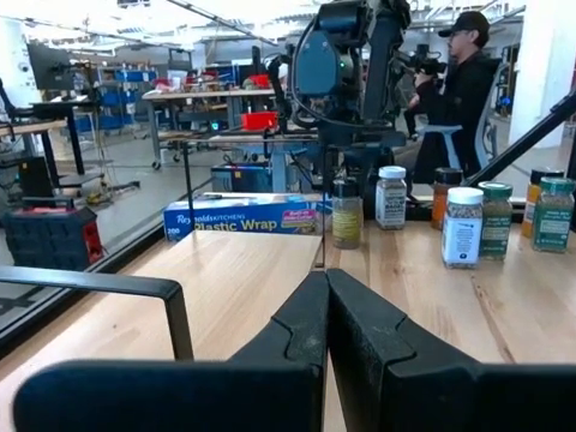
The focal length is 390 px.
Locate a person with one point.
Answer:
(463,83)

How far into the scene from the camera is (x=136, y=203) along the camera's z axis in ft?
11.068

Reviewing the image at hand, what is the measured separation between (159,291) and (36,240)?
2.400 meters

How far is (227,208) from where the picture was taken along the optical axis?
0.671 meters

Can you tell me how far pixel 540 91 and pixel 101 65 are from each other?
423.2 centimetres

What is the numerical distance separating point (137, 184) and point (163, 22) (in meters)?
1.639

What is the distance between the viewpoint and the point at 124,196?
3.605m

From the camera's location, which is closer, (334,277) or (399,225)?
(334,277)

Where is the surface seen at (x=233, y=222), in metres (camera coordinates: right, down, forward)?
(-0.095, 0.012, 0.677)

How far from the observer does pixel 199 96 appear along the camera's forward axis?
3.299 metres

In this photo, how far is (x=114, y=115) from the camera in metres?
4.100

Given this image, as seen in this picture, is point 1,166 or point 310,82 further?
point 1,166

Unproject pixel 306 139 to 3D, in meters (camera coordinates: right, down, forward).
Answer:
(0.107, -0.437, 2.237)

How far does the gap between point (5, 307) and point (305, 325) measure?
89.48 inches

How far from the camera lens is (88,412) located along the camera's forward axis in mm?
36

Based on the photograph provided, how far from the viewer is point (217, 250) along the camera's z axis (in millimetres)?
518

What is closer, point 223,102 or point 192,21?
point 223,102

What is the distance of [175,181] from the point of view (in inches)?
157.87
